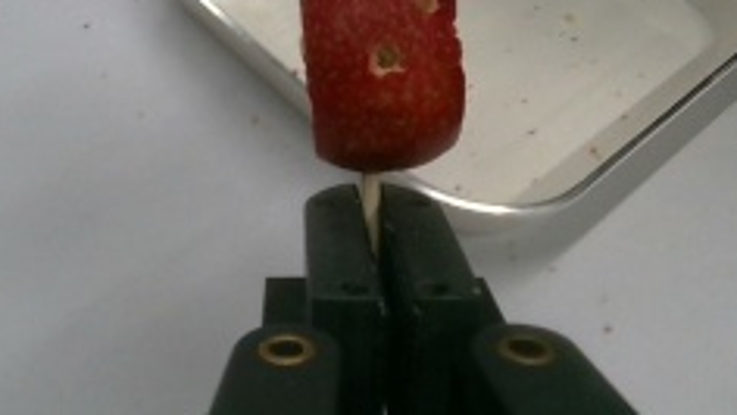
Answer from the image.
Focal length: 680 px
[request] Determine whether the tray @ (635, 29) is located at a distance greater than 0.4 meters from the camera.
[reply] No
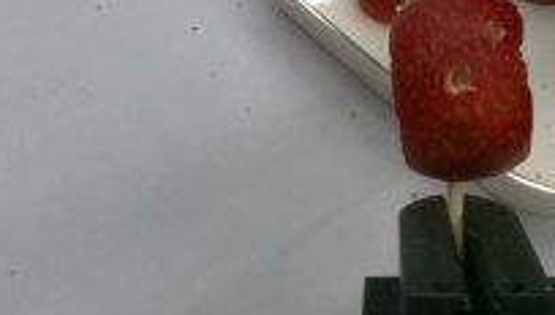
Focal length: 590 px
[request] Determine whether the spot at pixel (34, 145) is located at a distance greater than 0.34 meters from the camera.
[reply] No
